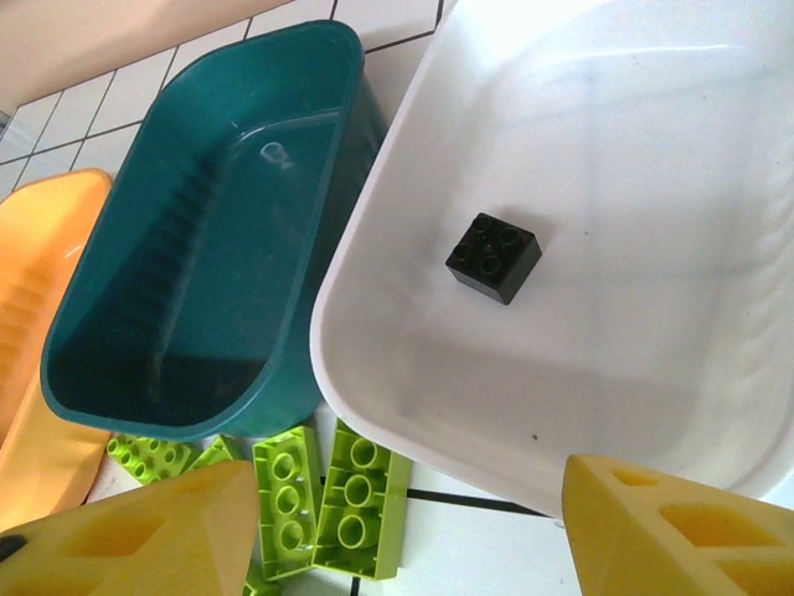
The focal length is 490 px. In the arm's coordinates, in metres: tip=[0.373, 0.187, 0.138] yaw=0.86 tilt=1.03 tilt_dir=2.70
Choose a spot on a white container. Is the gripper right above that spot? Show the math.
White container: pixel (695, 374)
Spot straight below the gripper: (538, 529)
Error right in the picture ~ 0.069 m
Error up in the picture ~ 0.052 m
Picture right, in the arm's axes = (cos(yaw), sin(yaw)) = (cos(0.86), sin(0.86)) = (0.652, 0.758)
Picture up, in the arm's axes = (-sin(yaw), cos(yaw)) = (-0.758, 0.652)
Move = error right * picture right + error up * picture up = 0.069 * (0.652, 0.758) + 0.052 * (-0.758, 0.652) = (0.006, 0.086) m
New position = tip + move = (0.373, 0.187) + (0.006, 0.086) = (0.379, 0.273) m
Length of the move = sqrt(0.006**2 + 0.086**2) = 0.086 m
Lined up (within 0.02 m)? 0.086 >= 0.02, so no
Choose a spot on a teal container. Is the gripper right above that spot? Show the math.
Teal container: pixel (187, 248)
Spot straight below the gripper: (538, 529)
Error right in the picture ~ -0.209 m
Error up in the picture ~ 0.184 m
Picture right, in the arm's axes = (cos(yaw), sin(yaw)) = (cos(0.86), sin(0.86)) = (0.652, 0.758)
Picture up, in the arm's axes = (-sin(yaw), cos(yaw)) = (-0.758, 0.652)
Move = error right * picture right + error up * picture up = -0.209 * (0.652, 0.758) + 0.184 * (-0.758, 0.652) = (-0.276, -0.038) m
New position = tip + move = (0.373, 0.187) + (-0.276, -0.038) = (0.097, 0.149) m
Length of the move = sqrt((-0.276)**2 + (-0.038)**2) = 0.279 m
Lined up (within 0.02 m)? 0.279 >= 0.02, so no
